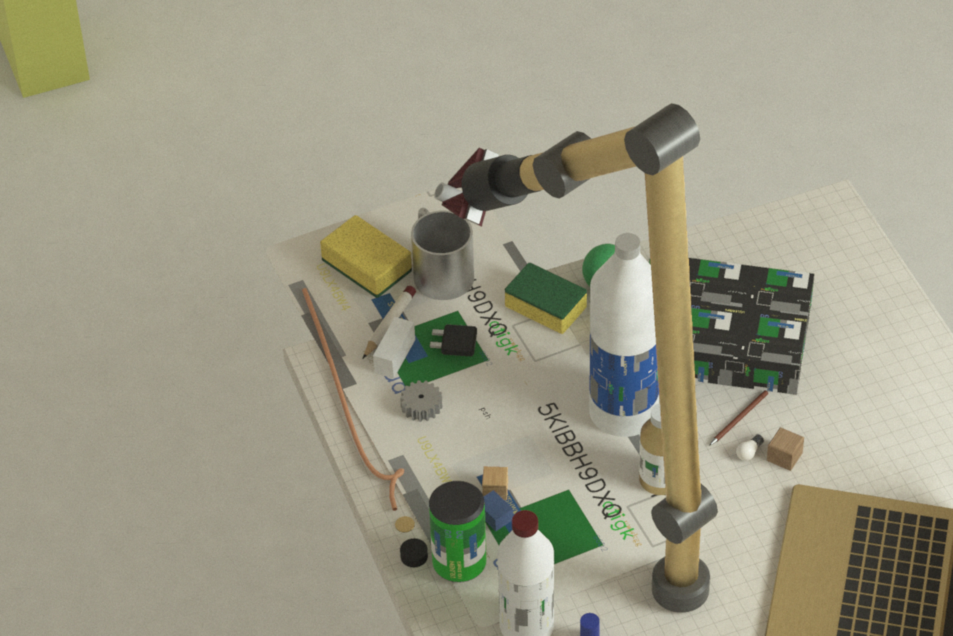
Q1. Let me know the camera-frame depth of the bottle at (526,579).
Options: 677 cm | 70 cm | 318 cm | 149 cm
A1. 318 cm

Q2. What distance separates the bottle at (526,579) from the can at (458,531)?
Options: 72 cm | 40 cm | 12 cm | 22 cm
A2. 12 cm

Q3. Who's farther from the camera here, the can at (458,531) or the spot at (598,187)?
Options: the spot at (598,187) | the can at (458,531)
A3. the spot at (598,187)

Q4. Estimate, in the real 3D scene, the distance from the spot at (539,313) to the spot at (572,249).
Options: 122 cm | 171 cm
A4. 122 cm

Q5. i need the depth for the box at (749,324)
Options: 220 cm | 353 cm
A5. 353 cm

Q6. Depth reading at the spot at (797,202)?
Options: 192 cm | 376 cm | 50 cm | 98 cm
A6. 376 cm

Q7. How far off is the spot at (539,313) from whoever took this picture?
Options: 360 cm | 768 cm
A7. 360 cm

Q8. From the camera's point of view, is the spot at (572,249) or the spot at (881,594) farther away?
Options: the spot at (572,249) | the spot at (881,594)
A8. the spot at (572,249)

